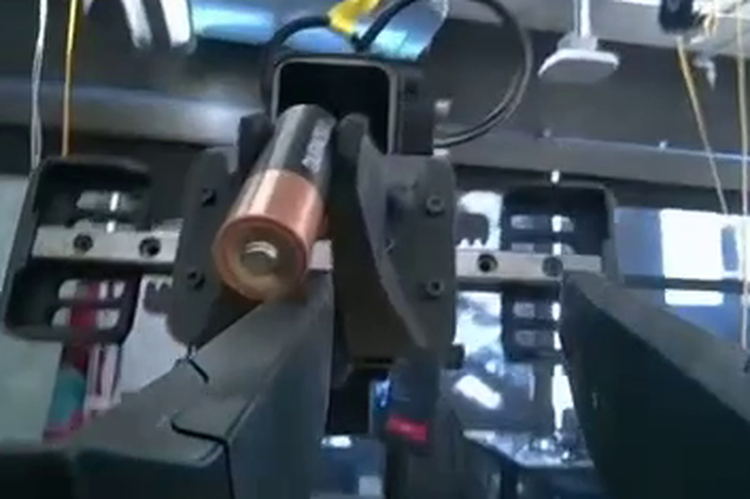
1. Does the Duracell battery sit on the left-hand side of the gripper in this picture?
Yes.
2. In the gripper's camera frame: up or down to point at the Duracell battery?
Up.
